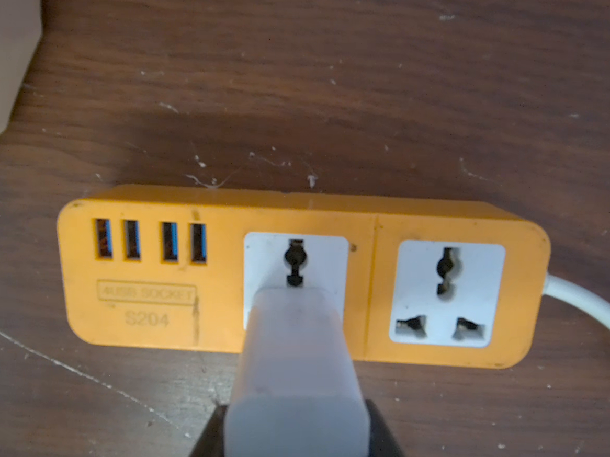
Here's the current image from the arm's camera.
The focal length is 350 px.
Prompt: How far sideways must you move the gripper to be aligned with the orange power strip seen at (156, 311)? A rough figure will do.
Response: left by 44 millimetres

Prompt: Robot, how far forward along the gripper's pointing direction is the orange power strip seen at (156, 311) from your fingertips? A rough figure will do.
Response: 32 millimetres

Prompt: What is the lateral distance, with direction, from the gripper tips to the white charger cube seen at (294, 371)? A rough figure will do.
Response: right by 2 millimetres

